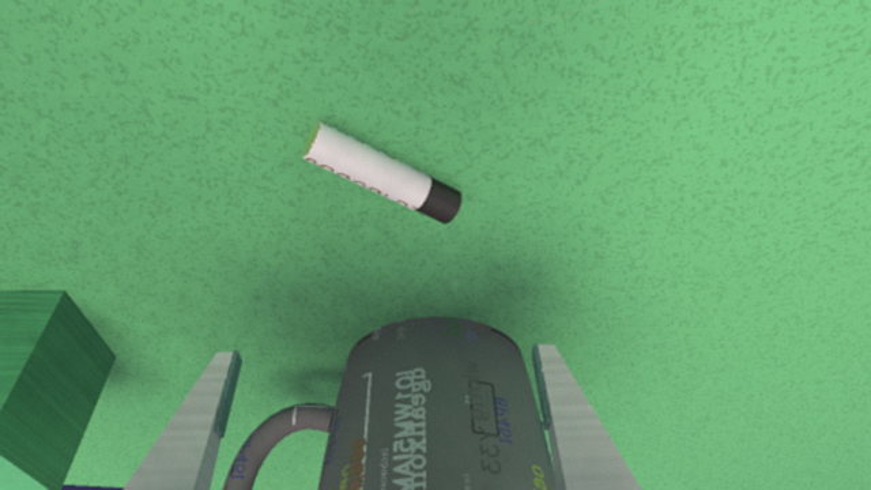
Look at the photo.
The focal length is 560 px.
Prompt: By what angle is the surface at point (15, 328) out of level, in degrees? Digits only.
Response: 90

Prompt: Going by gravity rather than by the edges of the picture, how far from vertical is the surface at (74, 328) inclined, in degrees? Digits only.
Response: 0

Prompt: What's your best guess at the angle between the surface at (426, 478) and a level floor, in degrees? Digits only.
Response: 87

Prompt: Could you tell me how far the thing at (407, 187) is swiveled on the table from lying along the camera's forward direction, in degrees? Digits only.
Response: 55

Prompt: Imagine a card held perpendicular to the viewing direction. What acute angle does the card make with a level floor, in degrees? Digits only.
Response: 48

